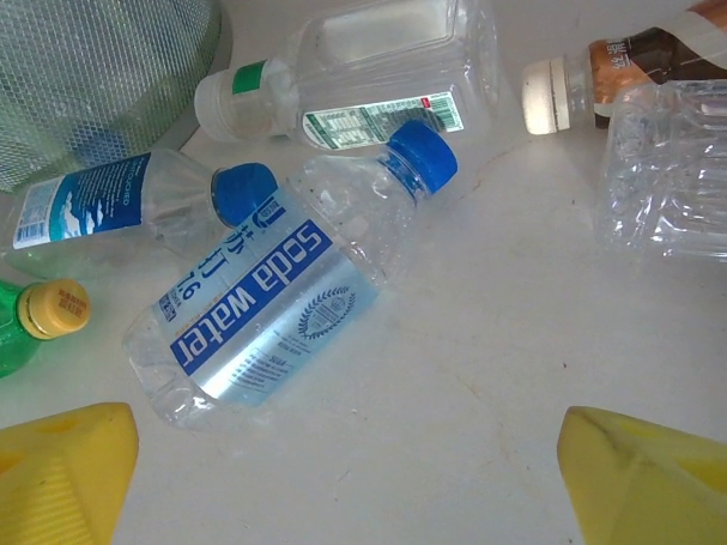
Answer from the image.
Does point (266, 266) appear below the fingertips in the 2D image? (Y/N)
N
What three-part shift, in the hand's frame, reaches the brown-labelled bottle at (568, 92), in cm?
9.4 cm right, 4.7 cm up, 14.2 cm forward
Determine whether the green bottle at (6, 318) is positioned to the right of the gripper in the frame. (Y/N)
N
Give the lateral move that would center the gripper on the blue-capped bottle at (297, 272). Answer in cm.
1.9 cm left
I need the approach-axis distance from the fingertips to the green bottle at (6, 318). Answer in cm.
approximately 13.6 cm
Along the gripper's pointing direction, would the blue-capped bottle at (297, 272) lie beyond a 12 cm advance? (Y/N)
N
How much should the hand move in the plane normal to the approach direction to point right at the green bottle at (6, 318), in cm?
18.0 cm left, 6.5 cm down
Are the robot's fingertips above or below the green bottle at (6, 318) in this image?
below
